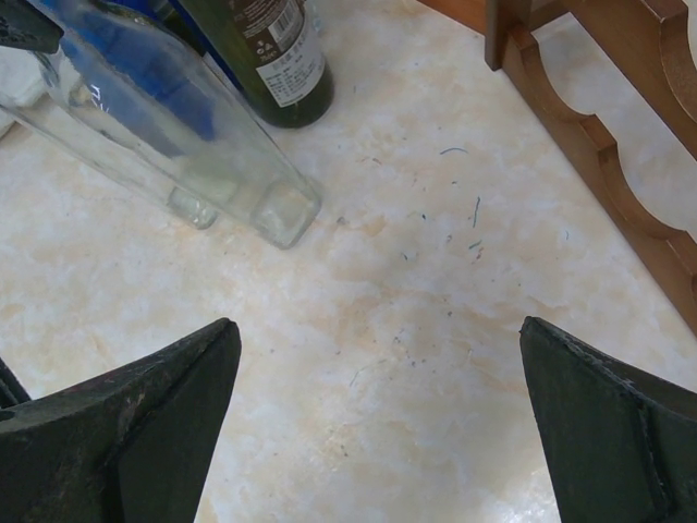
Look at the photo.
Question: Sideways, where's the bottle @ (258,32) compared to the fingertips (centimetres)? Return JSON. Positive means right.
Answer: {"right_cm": -7.9}

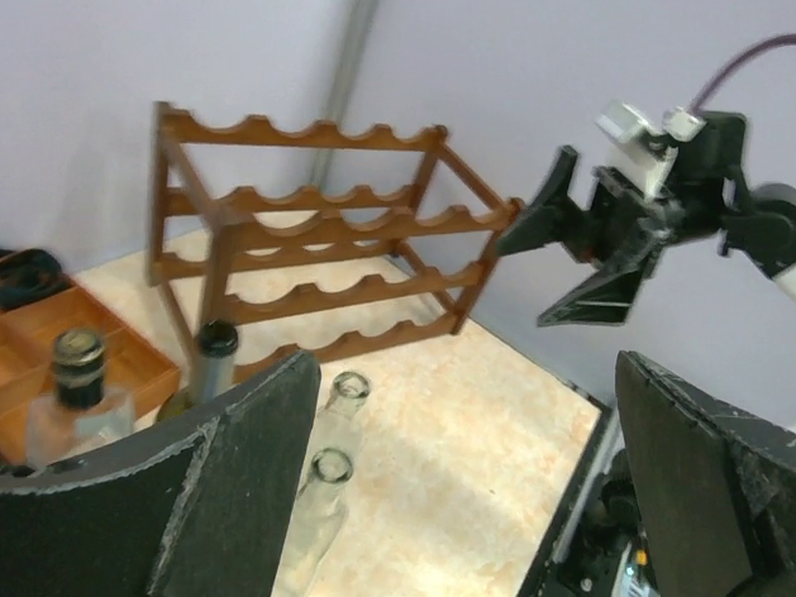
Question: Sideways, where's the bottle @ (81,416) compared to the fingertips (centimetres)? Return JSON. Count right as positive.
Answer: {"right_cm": -26.8}

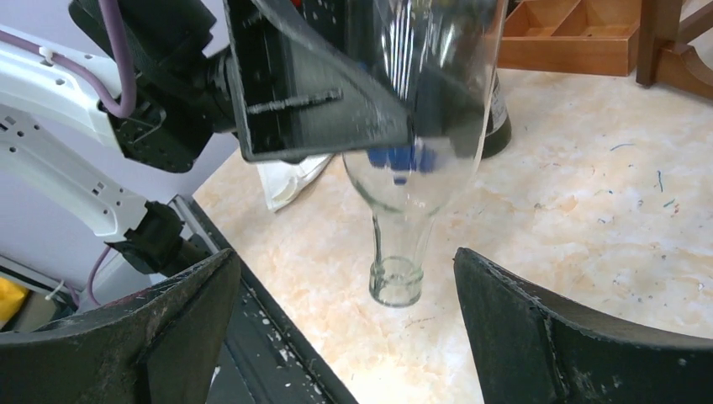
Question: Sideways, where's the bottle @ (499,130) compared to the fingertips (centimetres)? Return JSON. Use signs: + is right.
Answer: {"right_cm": 16.9}

